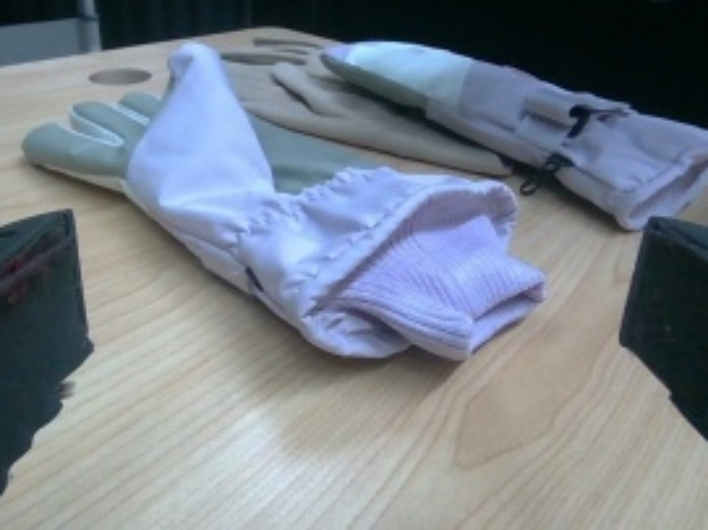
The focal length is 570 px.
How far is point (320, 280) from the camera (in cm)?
16.6
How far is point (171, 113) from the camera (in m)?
0.26
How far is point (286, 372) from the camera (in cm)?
18.4
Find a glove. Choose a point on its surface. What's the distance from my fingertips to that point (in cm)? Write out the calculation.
Where the fingertips would meet: pixel (348, 254), depth ≈ 11.4 cm
Glove: pixel (633, 157), depth ≈ 27.4 cm
Ahead = object depth - fingertip depth = 27.4 - 11.4 = 16.0 cm
Right of the fingertips ≈ 15.2 cm
Down from the fingertips ≈ -3.6 cm
Distance = sqrt(ahead^2 + right^2 + down^2) = sqrt(16.0^2 + 15.2^2 + (-3.6)^2) = 22.4 cm
